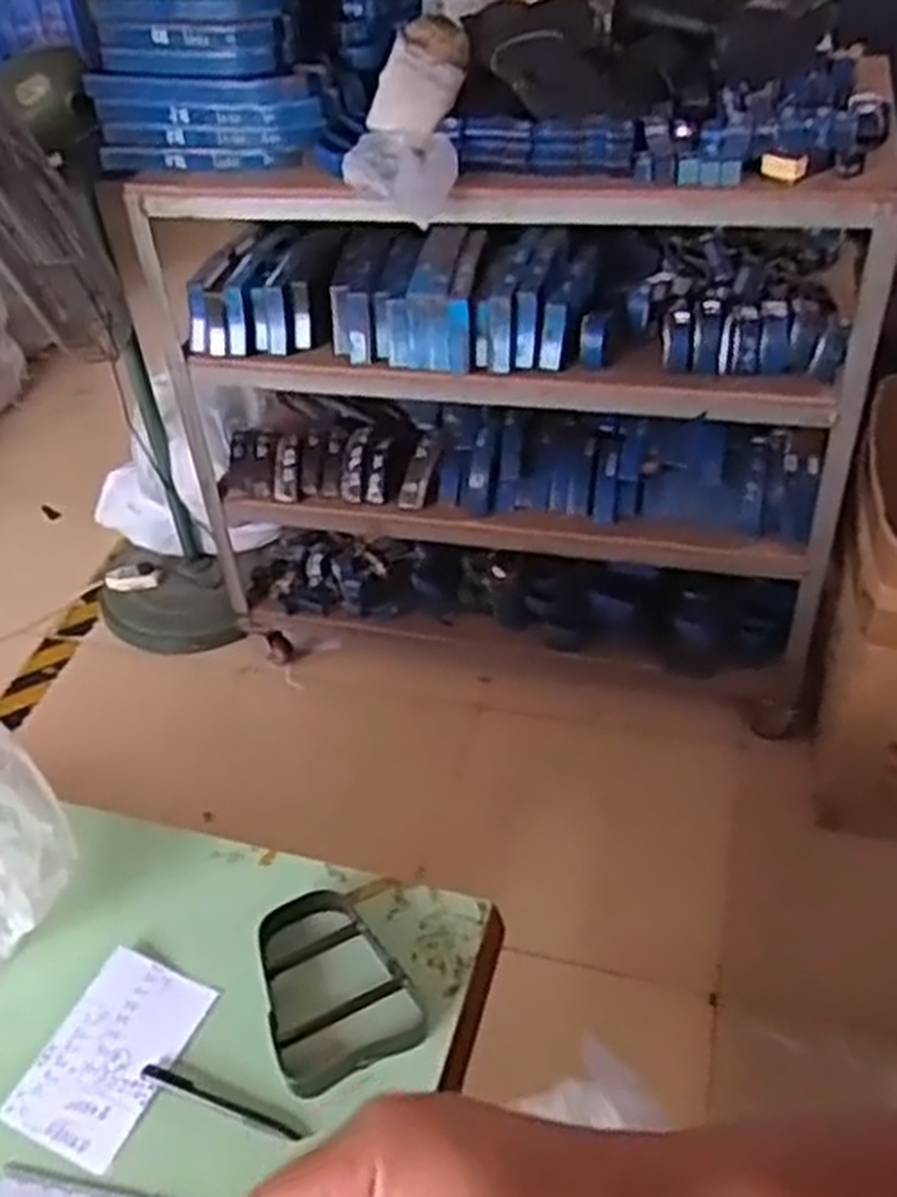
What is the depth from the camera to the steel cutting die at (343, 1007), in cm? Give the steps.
Opposite edges: (283, 903), (367, 1069)
True span across the view ≈ 15.1 cm
Apparent span = sqrt((367 - 283)^2 + (1069 - 903)^2) = 186 px
Focal length ≈ 1040 px
Depth = focal length * true span / apparent span = 1040 * 15.1 / 186 = 84.4 cm
